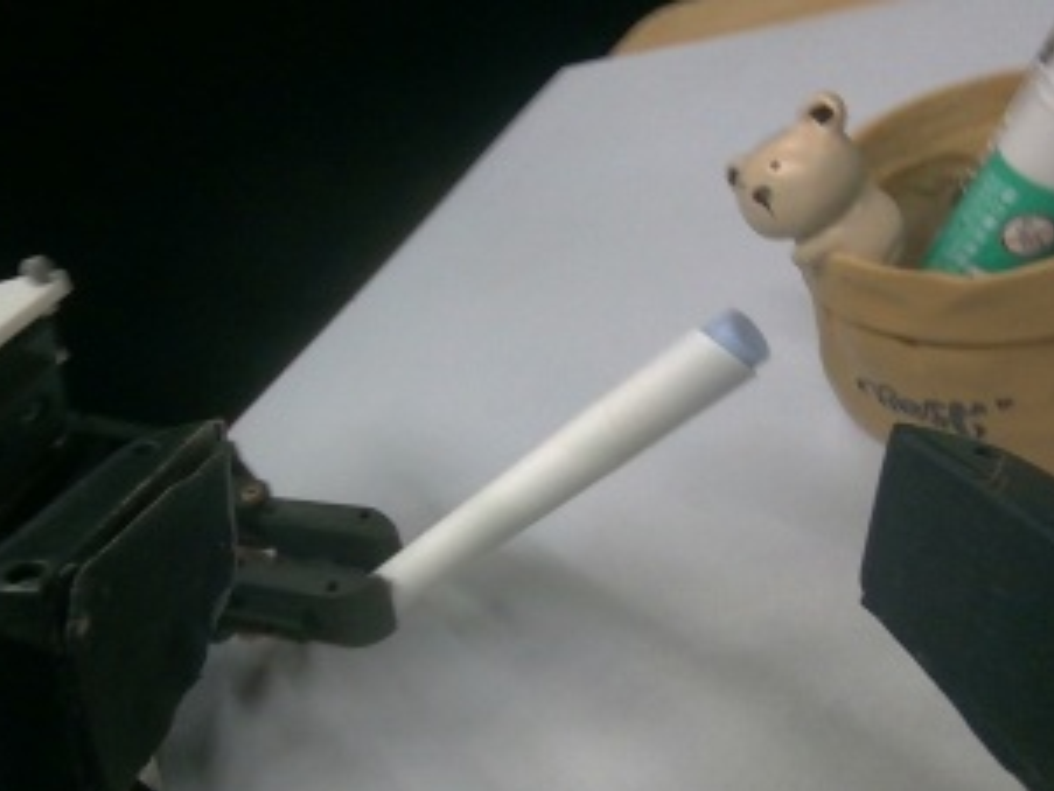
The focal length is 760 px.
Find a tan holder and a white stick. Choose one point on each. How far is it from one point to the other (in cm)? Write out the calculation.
Tan holder: at (1048, 358), depth ≈ 15.5 cm
White stick: at (716, 355), depth ≈ 12.2 cm
Offset across the image ≈ 7.9 cm
Depth offset = 15.5 - 12.2 = 3.3 cm
Straight-line distance = √(offset across the image² + depth offset²) = √(7.9² + 3.3²) = 8.6 cm
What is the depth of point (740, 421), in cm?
26.1
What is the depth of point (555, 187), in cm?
46.4
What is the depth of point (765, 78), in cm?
39.9
